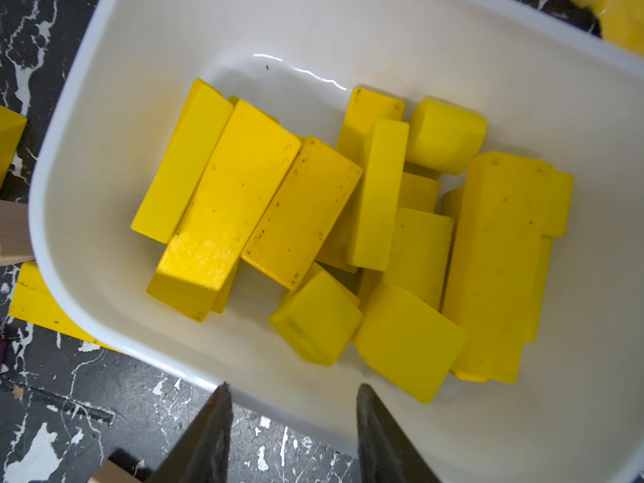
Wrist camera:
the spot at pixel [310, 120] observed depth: 16.1 centimetres.
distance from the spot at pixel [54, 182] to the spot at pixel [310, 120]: 12.4 centimetres.
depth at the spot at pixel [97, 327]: 9.0 centimetres.
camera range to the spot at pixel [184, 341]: 10.4 centimetres.
